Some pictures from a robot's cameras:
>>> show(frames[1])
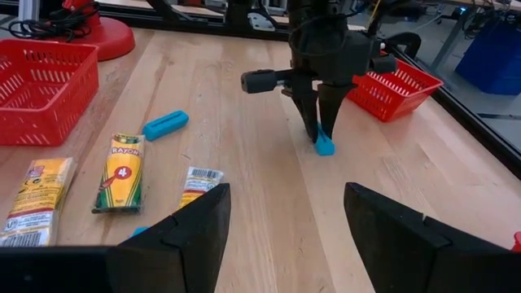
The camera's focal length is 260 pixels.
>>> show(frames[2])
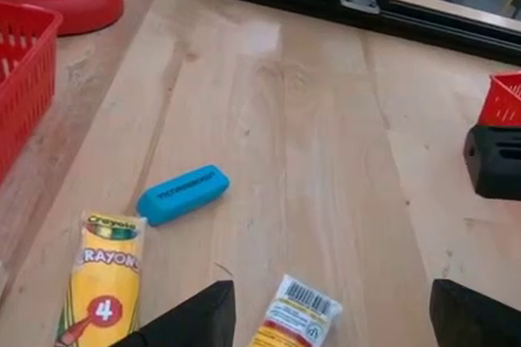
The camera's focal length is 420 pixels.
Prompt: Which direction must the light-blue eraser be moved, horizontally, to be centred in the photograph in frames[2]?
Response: right

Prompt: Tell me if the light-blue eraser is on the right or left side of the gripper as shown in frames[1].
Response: left

